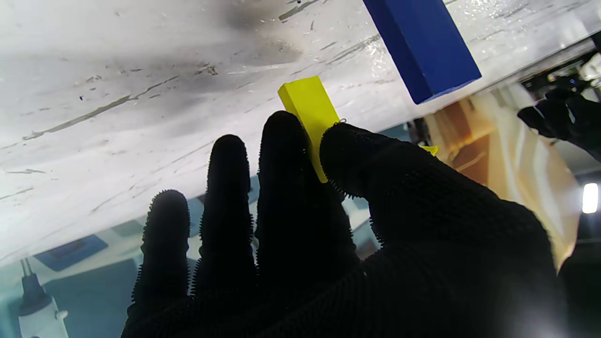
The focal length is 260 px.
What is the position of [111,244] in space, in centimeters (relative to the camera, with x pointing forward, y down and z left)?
(47.5, 14.1, 33.6)

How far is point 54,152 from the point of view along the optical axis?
10.3 cm

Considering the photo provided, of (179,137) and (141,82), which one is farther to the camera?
(179,137)

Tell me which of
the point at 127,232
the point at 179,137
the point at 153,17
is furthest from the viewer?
the point at 127,232

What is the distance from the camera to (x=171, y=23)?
0.068 metres

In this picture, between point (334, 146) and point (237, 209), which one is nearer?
point (334, 146)

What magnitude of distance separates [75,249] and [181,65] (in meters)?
0.530

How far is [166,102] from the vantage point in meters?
0.104

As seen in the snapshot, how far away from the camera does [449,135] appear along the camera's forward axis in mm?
1196

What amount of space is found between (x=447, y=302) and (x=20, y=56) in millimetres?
103

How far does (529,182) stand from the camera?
153.7cm

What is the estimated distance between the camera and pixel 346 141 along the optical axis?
86 millimetres

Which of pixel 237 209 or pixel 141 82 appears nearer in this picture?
pixel 141 82

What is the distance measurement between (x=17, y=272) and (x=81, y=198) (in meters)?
0.404

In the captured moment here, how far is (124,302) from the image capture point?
447 mm

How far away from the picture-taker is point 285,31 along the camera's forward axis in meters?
0.092

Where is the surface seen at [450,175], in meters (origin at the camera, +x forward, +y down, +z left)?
(0.062, 0.002, -0.038)

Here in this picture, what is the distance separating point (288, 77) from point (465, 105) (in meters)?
1.615

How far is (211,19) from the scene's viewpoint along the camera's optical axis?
7.2cm

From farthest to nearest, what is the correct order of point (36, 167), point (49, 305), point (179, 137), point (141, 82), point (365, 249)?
point (365, 249), point (49, 305), point (179, 137), point (36, 167), point (141, 82)

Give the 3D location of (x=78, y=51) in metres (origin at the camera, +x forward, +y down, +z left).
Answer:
(0.064, -0.030, 0.054)

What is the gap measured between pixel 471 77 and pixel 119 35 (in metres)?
0.093

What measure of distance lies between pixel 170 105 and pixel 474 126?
1650 mm
